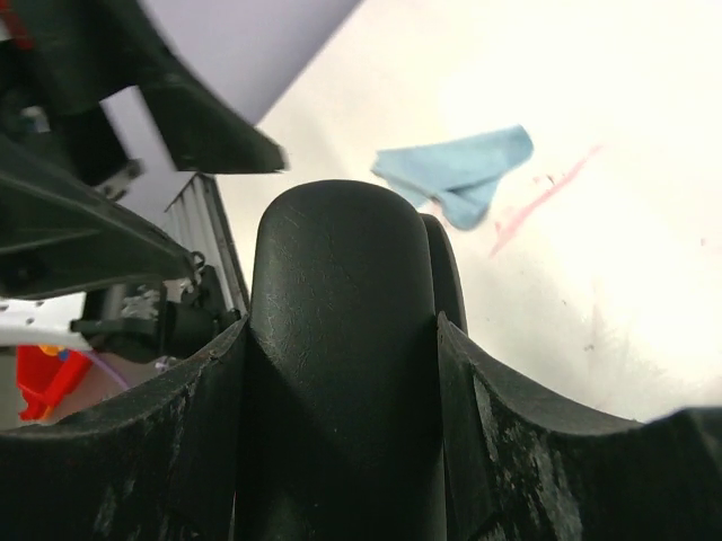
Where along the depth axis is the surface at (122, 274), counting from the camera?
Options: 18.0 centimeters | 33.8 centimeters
18.0 centimeters
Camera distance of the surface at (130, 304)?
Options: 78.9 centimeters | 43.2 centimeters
43.2 centimeters
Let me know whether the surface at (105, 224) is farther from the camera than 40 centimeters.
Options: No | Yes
No
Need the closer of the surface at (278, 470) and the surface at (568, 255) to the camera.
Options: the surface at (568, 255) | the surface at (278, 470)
the surface at (278, 470)
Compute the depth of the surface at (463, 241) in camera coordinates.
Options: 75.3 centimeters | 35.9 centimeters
35.9 centimeters
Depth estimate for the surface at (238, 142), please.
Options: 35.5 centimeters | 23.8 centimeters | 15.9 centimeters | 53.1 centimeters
23.8 centimeters
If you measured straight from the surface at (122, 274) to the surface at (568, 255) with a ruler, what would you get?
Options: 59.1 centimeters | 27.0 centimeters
27.0 centimeters
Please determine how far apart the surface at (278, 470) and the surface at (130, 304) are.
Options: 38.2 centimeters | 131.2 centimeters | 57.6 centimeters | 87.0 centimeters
38.2 centimeters
